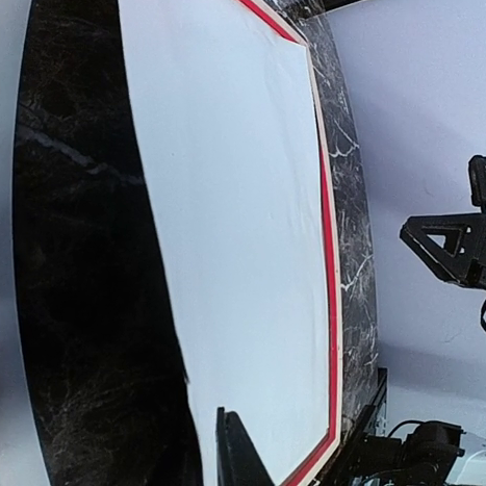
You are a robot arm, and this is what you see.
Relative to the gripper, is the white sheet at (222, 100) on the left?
no
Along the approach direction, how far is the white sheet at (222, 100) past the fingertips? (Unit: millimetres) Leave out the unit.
181
